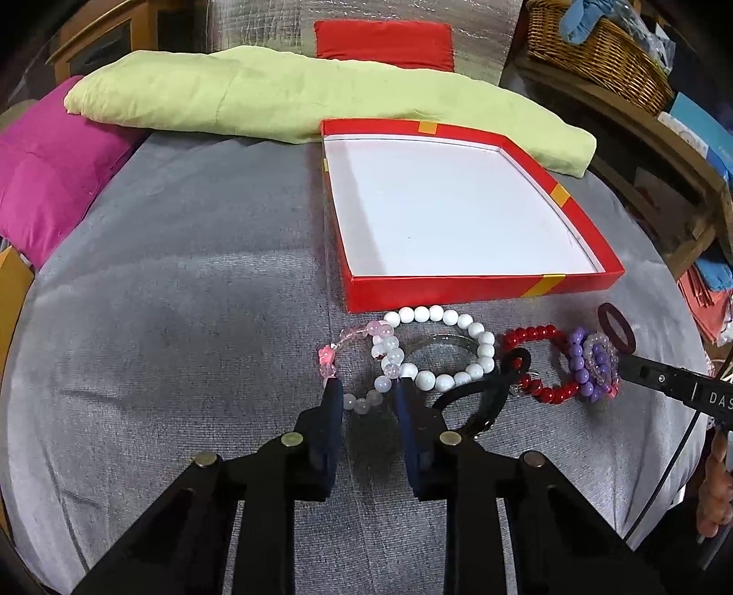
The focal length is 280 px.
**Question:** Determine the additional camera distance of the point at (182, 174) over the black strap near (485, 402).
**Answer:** 10.7 cm behind.

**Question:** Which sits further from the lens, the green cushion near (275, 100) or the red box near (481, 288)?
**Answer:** I think the green cushion.

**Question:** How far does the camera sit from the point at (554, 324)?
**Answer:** Maybe 17.1 cm.

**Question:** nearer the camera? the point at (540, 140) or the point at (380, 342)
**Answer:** Looks like the point at (380, 342).

